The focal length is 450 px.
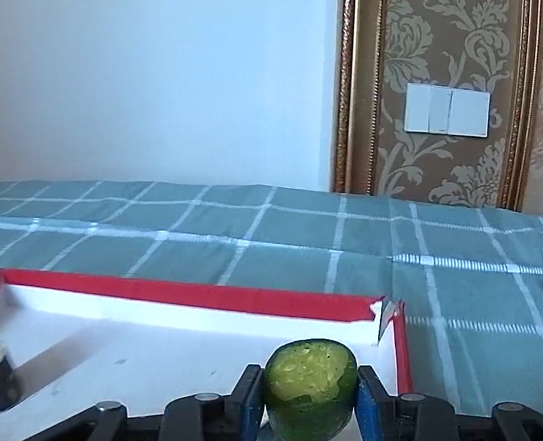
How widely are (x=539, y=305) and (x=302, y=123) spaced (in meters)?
0.603

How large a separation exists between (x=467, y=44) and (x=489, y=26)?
62 millimetres

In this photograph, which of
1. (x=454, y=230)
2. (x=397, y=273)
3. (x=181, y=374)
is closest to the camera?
(x=181, y=374)

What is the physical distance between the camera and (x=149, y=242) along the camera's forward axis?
0.454 m

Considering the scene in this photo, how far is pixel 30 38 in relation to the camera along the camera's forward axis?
75.5cm

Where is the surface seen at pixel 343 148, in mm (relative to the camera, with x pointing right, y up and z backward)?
(125, 128, -778)

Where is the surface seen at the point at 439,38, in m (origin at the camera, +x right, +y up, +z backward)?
(0.293, 0.337, -0.724)

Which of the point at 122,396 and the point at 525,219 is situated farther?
the point at 525,219

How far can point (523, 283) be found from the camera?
1.220 feet

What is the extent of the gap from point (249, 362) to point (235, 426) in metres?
0.191

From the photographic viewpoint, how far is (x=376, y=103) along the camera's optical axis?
76.0 centimetres

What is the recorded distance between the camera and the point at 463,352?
0.937 feet

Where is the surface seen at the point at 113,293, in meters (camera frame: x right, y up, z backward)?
(-0.118, -0.052, -0.316)

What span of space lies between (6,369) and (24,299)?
0.118m

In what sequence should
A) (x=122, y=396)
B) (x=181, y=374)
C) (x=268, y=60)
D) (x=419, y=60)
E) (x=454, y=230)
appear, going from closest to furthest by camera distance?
(x=122, y=396) → (x=181, y=374) → (x=454, y=230) → (x=419, y=60) → (x=268, y=60)

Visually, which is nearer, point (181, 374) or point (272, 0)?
point (181, 374)

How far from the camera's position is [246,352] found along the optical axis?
284mm

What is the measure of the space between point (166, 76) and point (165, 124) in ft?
0.306

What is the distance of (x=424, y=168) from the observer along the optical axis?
811 millimetres

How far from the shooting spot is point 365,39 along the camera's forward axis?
0.712 m

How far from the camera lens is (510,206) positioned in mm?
855

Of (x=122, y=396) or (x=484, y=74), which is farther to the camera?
(x=484, y=74)

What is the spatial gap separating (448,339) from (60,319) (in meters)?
0.295
